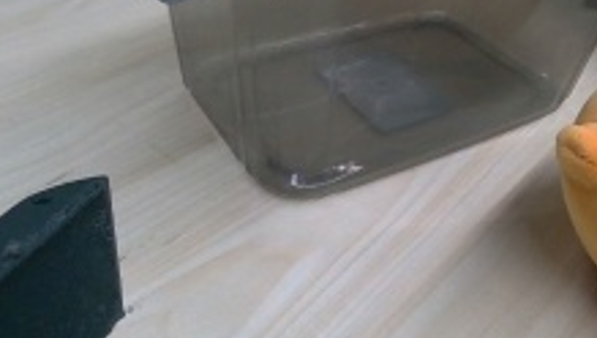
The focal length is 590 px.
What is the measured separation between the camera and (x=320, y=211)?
25.9cm

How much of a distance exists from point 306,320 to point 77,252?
0.147 metres

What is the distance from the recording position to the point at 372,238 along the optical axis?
248 mm

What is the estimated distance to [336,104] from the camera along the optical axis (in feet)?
0.763

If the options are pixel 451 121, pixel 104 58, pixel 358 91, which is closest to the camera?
pixel 358 91

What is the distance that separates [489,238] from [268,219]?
9.5cm

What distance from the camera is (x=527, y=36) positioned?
260mm

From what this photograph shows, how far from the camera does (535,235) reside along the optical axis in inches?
9.87

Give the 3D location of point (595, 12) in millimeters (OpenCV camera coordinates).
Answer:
(143, -75, 273)

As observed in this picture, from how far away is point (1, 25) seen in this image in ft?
1.227

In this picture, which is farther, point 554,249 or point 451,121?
point 451,121

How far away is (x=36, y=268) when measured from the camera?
7.1 centimetres

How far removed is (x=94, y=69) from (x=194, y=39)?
3.69 inches

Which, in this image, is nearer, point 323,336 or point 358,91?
point 323,336

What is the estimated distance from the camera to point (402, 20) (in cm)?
21.8

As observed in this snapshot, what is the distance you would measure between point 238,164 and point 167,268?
67 mm

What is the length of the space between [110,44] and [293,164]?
0.173 m

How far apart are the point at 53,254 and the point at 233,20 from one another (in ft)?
0.509

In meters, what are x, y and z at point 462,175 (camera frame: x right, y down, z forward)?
(0.079, 0.003, 0.280)

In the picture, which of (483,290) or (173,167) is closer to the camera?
(483,290)

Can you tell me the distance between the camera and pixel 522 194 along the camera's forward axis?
271 millimetres

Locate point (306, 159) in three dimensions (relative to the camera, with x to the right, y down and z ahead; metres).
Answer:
(0.004, -0.004, 0.249)

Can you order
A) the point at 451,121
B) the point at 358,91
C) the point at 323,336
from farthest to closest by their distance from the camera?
the point at 451,121 > the point at 358,91 > the point at 323,336
